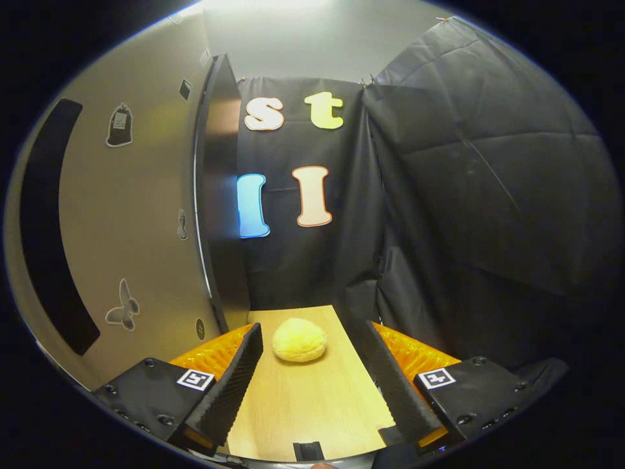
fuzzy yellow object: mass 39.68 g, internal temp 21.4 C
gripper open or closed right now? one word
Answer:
open
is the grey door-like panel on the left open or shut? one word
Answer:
open
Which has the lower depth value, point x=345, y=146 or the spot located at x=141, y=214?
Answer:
The spot located at x=141, y=214
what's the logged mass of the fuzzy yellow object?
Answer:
39.68 g
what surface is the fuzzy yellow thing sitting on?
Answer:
a light wooden surface
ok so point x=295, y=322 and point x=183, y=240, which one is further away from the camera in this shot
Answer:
Point x=295, y=322
